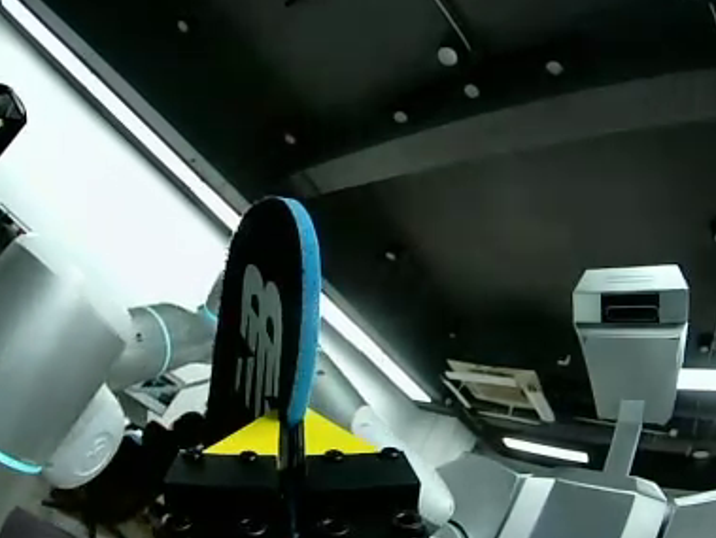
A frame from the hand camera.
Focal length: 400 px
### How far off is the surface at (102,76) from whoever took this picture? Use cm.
215.8 centimetres.

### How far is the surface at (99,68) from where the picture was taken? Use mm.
2133 millimetres.

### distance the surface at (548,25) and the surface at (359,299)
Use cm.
286.8 centimetres.

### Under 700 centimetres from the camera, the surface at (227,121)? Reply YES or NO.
YES.

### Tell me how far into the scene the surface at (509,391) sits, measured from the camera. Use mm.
3490 millimetres.

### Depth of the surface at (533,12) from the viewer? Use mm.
1552 millimetres.

